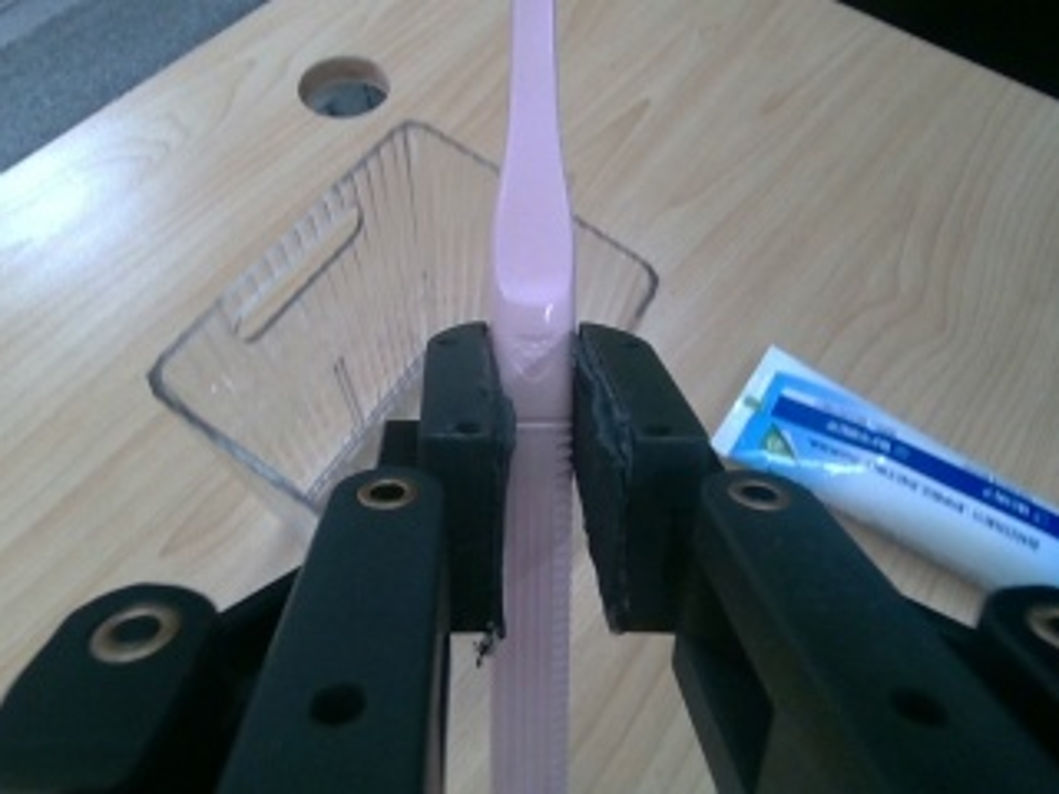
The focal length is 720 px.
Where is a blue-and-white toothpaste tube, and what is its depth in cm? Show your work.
Position in the image: (799, 431)
Edges: (938, 565), (985, 474)
Span in the image = √((985 - 938)² + (565 - 474)²) = 102 px
True span ≈ 3.7 cm
Depth = focal length × true span / span in the image = 720 × 3.7 / 102 = 26.1 cm
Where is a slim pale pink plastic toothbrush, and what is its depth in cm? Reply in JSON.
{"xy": [531, 309], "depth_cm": 10.0}
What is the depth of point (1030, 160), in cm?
37.7
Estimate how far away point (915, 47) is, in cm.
41.7
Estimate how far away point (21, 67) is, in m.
1.260
